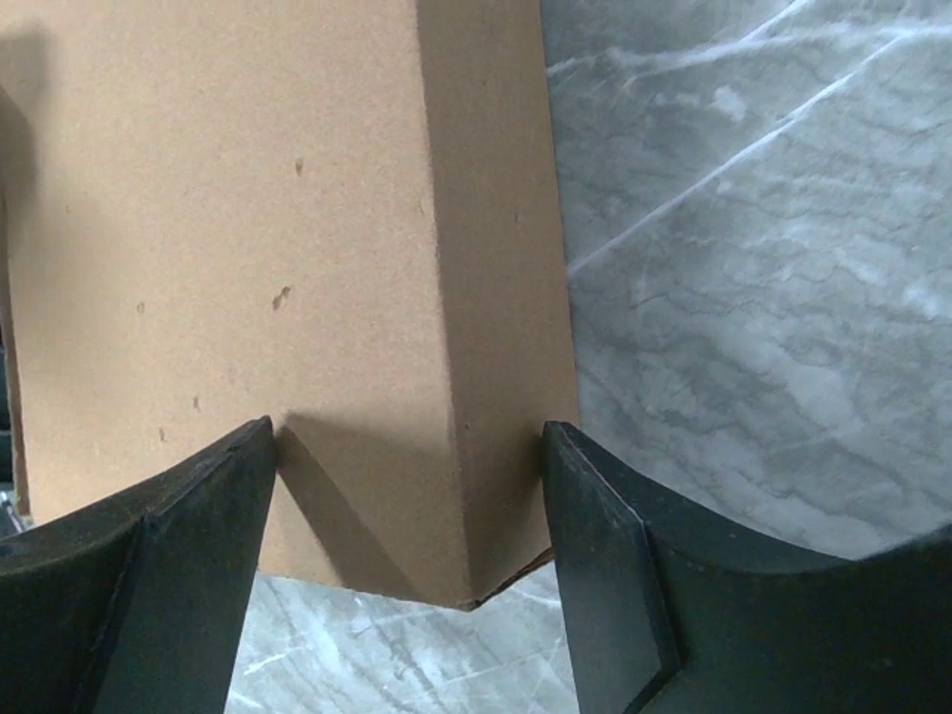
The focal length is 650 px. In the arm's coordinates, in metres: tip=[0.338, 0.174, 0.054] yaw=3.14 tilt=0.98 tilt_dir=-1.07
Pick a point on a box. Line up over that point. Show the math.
Box: pixel (280, 231)
Where the gripper would land: (409, 435)
Offset right in the picture ≈ -0.022 m
Offset up in the picture ≈ 0.047 m
Picture right, in the arm's axes = (cos(yaw), sin(yaw)) = (cos(3.14), sin(3.14)) = (-1.000, 0.002)
Picture up, in the arm's axes = (-sin(yaw), cos(yaw)) = (-0.002, -1.000)
Move = offset right × picture right + offset up × picture up = -0.022 × (-1.000, 0.002) + 0.047 × (-0.002, -1.000) = (0.022, -0.047) m
Goal = tip + move = (0.338, 0.174) + (0.022, -0.047) = (0.360, 0.127) m
Length of the move = √(0.022² + (-0.047)²) = 0.052 m
Already lined up (within 0.02 m)? 0.052 ≥ 0.02, so no
